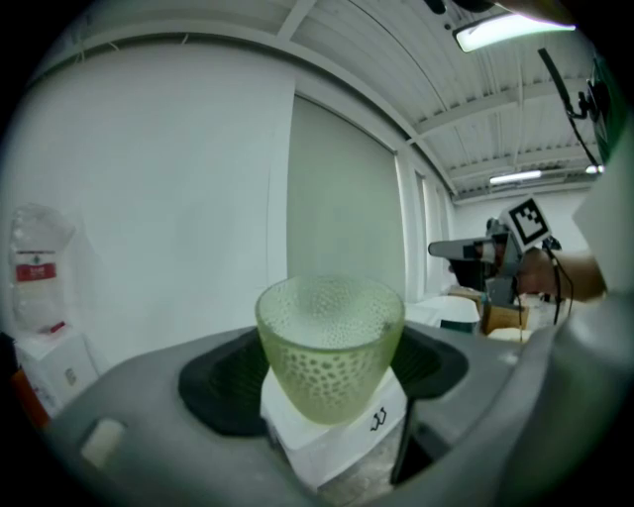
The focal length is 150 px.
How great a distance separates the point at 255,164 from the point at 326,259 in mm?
754

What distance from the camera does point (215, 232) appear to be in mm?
584

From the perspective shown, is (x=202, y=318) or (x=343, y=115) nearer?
(x=202, y=318)

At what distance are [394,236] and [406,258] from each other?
371 millimetres

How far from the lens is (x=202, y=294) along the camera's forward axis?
547 millimetres

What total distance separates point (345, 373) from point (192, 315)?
29.83 inches

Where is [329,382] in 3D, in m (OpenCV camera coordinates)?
(0.006, 0.071, 0.066)

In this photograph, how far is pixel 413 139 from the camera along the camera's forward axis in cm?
152.4

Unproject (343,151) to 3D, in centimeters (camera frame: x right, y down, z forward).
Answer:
(22.0, -93.5, 120.9)

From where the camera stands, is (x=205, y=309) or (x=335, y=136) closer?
(x=205, y=309)

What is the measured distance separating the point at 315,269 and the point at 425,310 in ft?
2.700

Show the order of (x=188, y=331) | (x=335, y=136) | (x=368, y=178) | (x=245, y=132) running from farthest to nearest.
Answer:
(x=368, y=178) → (x=335, y=136) → (x=245, y=132) → (x=188, y=331)

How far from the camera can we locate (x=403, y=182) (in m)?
1.717

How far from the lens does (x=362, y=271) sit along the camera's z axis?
1291 mm

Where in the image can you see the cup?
(331, 347)

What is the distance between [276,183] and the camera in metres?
0.740

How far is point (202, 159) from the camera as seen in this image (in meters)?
0.531

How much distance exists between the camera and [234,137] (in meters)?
0.602
